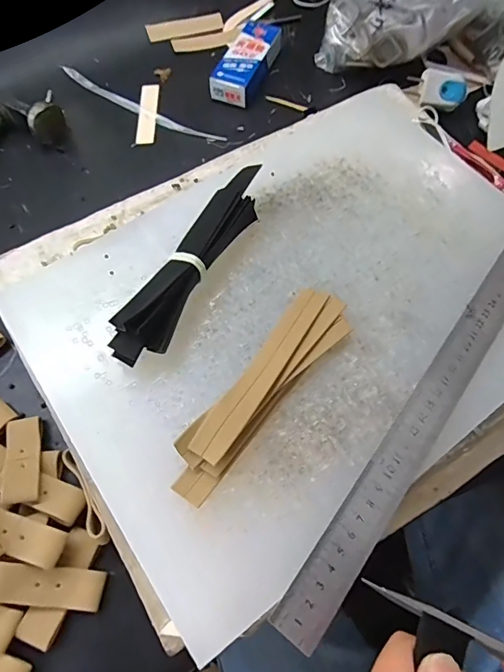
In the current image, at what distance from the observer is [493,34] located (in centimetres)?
45.4

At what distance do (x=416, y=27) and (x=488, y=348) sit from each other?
33.5cm

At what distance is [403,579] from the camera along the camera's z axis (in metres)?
0.44

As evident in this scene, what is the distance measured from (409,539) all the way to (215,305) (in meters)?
0.33

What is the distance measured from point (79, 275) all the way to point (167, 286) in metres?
0.07

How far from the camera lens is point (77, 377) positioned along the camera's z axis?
0.27 m

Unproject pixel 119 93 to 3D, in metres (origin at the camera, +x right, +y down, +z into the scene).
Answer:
(-0.138, -0.251, 0.444)

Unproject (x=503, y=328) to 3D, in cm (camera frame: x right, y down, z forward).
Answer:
(16.8, -0.5, 28.7)

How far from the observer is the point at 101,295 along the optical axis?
11.58 inches

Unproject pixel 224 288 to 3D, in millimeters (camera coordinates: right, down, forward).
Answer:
(-19, -33, 298)

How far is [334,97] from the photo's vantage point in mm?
448

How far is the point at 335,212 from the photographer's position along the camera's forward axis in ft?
1.07

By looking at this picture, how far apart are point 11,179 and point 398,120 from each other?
35.7 centimetres

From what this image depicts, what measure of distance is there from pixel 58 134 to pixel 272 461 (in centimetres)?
37.3

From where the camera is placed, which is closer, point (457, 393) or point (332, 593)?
point (332, 593)

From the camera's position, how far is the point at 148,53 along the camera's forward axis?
473mm

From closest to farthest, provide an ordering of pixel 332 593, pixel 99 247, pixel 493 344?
pixel 332 593, pixel 493 344, pixel 99 247

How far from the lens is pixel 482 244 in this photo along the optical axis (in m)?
0.32

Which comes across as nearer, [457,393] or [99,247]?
[457,393]

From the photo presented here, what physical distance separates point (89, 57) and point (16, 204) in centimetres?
19.9

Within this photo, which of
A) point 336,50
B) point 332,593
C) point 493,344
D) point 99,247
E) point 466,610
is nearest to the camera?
point 332,593

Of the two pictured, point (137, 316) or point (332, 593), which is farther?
point (137, 316)

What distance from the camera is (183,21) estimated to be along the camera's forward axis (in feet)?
1.60
